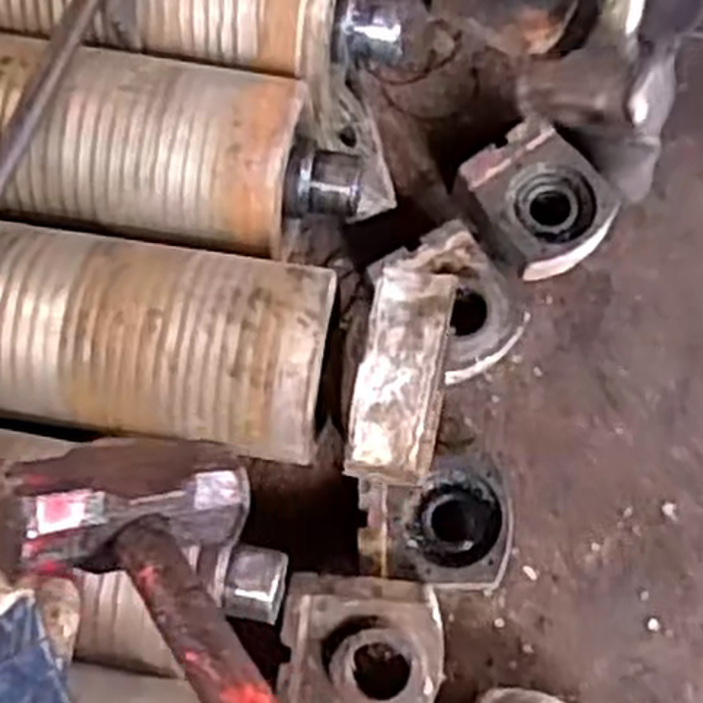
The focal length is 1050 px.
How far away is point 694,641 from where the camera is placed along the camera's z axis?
4.113ft

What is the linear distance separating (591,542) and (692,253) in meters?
0.416

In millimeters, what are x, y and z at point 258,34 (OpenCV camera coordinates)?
(-76, -261, 880)

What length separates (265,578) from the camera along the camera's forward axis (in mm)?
754

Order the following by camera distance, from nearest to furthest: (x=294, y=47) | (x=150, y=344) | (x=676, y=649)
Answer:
1. (x=150, y=344)
2. (x=294, y=47)
3. (x=676, y=649)

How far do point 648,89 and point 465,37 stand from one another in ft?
3.052

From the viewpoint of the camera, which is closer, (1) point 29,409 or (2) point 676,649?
(1) point 29,409

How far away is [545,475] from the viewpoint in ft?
4.249

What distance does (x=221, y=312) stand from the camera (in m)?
0.765

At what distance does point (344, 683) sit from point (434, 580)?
0.513 feet

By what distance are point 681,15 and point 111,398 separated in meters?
0.846

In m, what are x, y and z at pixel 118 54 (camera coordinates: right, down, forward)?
(-0.184, -0.234, 0.844)

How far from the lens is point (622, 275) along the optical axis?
1386 millimetres

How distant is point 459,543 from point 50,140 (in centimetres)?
65.7

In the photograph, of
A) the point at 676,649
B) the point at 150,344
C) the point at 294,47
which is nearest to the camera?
the point at 150,344

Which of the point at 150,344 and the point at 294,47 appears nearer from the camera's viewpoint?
the point at 150,344

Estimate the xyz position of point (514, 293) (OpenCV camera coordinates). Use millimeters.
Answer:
(206, -72, 1319)

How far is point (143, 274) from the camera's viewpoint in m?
0.780

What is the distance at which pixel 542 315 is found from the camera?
1375 millimetres

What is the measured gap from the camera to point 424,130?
147.3cm

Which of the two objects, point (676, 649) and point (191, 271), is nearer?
point (191, 271)

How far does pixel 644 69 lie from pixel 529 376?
0.755 meters

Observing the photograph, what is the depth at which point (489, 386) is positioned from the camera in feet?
4.345
